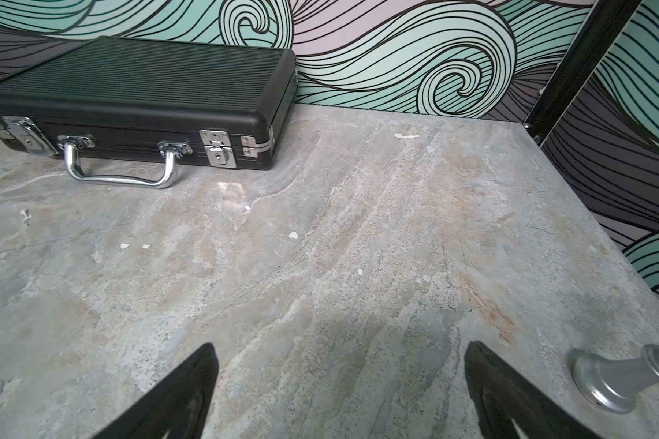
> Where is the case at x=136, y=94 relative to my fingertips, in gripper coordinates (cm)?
left 21.0, up 7.9, forward 21.9
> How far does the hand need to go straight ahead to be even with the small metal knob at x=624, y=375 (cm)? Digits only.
3.6
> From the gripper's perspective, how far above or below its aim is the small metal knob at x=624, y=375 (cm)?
down 6.5
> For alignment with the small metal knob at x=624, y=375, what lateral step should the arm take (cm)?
right 18.1
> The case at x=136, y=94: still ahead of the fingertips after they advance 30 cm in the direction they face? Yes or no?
No
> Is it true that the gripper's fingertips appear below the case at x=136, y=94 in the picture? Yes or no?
Yes
